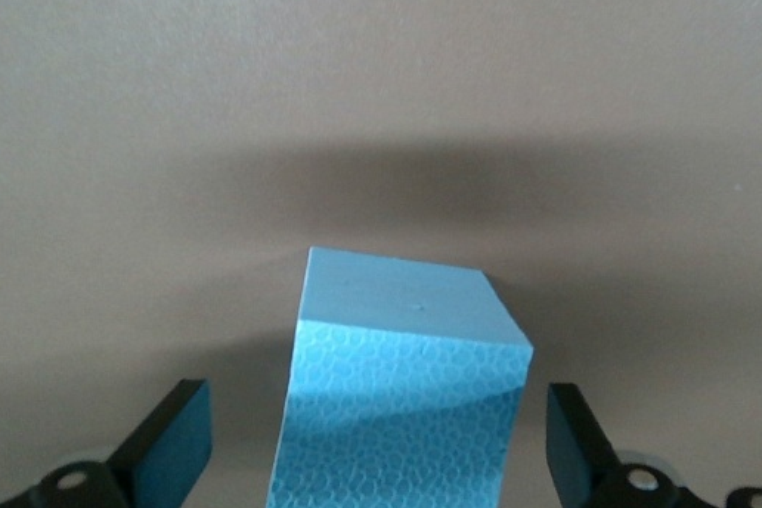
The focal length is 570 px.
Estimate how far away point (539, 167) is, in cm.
19.4
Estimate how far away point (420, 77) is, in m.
0.184
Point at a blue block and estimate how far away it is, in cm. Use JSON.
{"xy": [409, 364], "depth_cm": 13.5}
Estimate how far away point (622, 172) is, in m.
0.198
